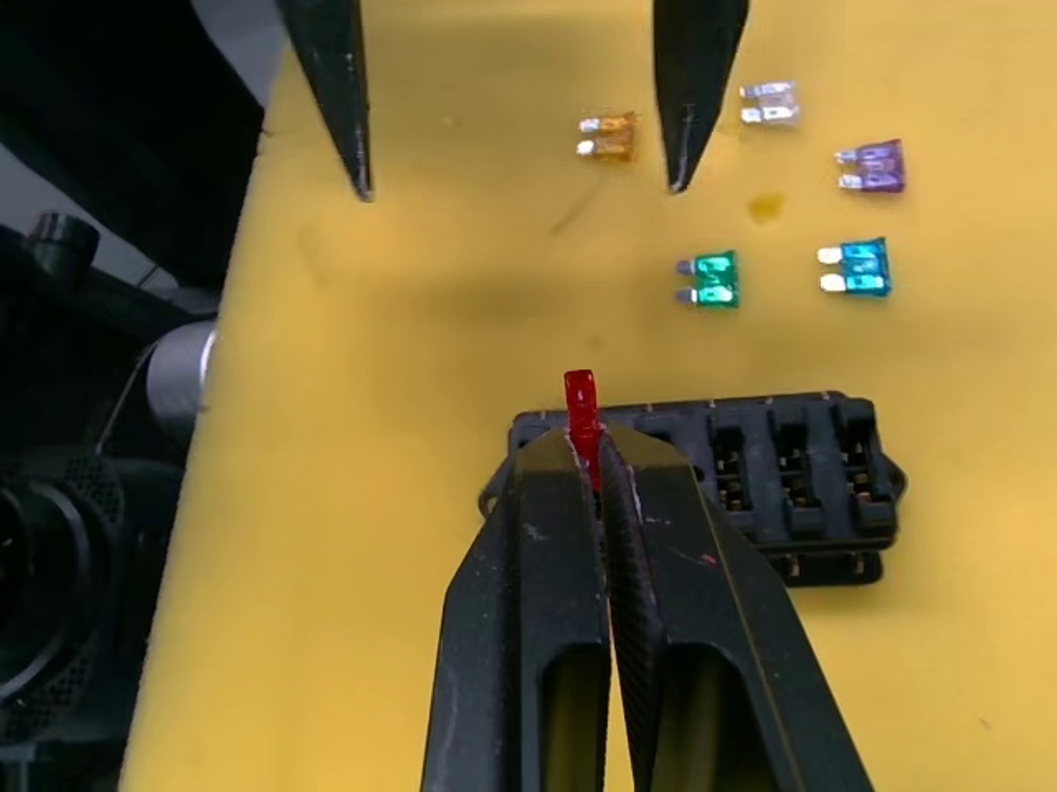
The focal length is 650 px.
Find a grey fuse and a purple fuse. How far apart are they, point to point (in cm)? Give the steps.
Grey fuse: at (770, 103), depth ≈ 22.1 cm
Purple fuse: at (877, 162), depth ≈ 20.3 cm
Offset in the image plane ≈ 3.8 cm
Depth offset = 22.1 - 20.3 = 1.8 cm
Straight-line distance = √(offset in the image plane² + depth offset²) = √(3.8² + 1.8²) = 4.2 cm
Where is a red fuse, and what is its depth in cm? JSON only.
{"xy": [582, 408], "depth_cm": 10.1}
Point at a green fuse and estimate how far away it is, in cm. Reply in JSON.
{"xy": [712, 276], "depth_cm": 19.7}
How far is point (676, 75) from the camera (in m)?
0.133
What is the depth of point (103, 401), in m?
0.378
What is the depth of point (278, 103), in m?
0.253
